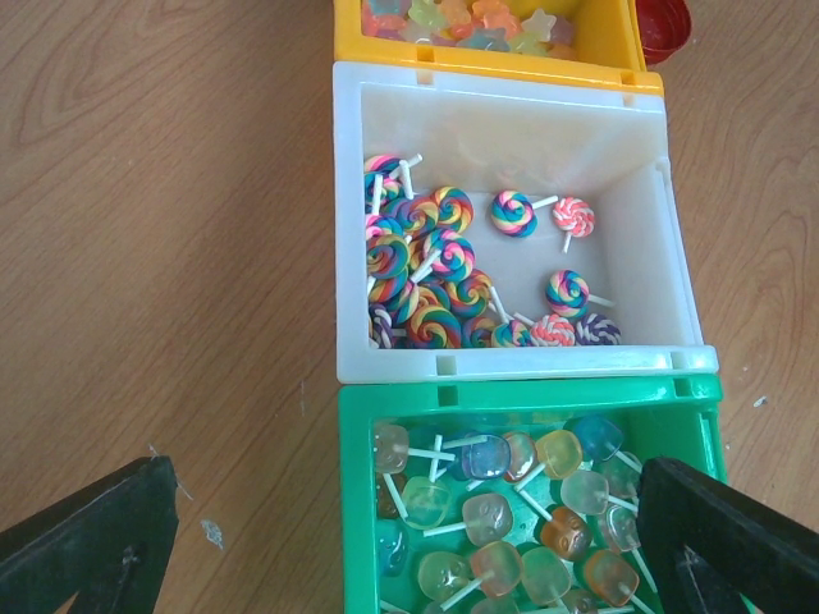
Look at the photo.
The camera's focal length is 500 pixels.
<question>Suppose the red round lid was the goal and the gripper had been traveling to the left as the camera sees it. Has it stopped short or overshot?</question>
<answer>Overshot.</answer>
<question>Seen from the wrist camera, if the red round lid were carried over to a box held by the gripper, which way would the red round lid move, left or right?</question>
<answer>Left.</answer>
